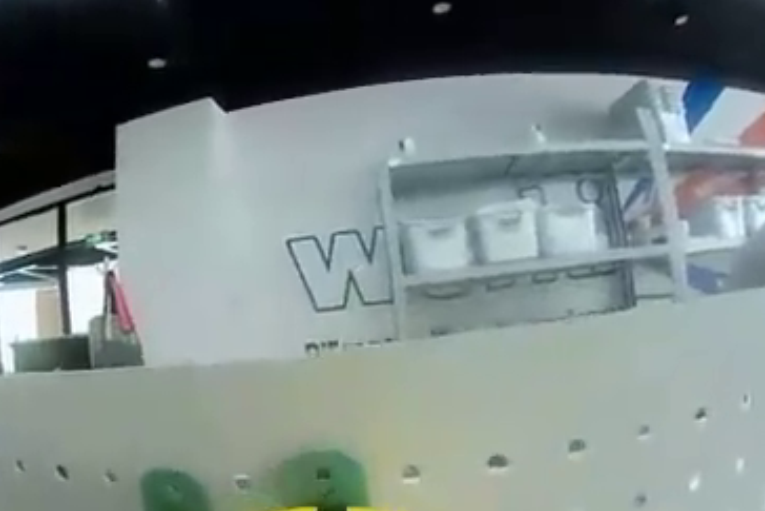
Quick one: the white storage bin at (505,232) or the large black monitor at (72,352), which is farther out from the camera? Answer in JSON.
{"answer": "large black monitor"}

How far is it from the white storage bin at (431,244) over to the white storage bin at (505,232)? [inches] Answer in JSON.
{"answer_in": 13.6}

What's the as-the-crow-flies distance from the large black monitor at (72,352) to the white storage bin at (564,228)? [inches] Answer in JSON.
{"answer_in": 134.6}

